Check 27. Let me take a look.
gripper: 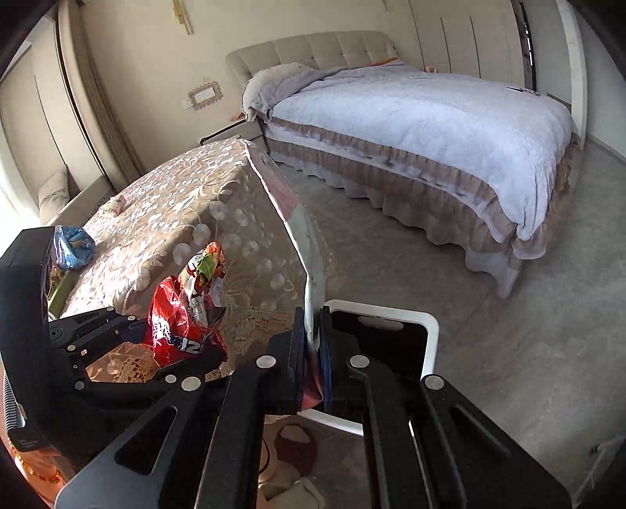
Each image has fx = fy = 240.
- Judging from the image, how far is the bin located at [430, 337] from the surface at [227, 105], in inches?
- ~84.8 inches.
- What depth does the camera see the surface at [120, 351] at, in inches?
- ~6.5 inches.
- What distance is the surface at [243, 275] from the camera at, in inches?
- ~11.9 inches.
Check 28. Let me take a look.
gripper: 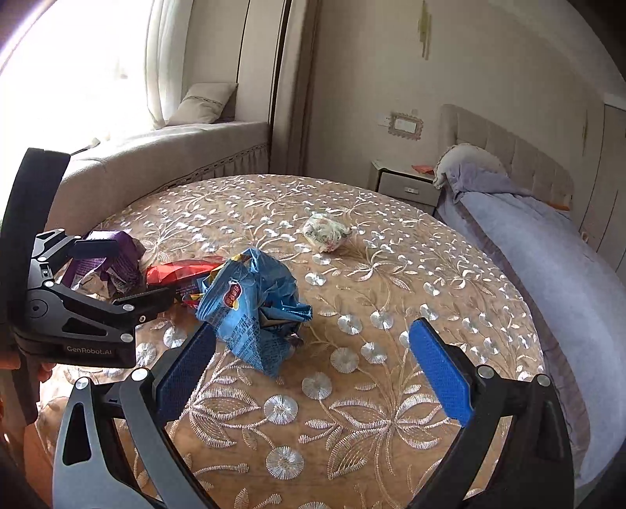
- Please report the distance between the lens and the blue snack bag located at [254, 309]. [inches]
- ~5.7 inches.
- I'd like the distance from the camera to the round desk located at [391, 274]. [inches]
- ~11.7 inches.
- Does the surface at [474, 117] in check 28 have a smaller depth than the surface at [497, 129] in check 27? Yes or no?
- No.
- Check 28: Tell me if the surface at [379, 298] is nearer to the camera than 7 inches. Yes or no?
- No.
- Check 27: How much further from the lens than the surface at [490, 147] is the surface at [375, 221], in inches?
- ~23.3 inches.
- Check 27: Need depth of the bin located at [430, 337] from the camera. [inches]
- ~12.4 inches.
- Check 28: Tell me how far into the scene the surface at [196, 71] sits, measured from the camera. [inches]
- ~45.4 inches.
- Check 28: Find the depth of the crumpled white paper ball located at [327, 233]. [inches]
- ~12.0 inches.
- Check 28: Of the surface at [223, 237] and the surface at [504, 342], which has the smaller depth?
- The surface at [504, 342].
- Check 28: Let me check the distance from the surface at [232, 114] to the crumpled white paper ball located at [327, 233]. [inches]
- ~56.6 inches.
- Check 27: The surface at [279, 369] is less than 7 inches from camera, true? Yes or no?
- Yes.
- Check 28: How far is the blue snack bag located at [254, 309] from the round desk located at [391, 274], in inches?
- ~8.1 inches.
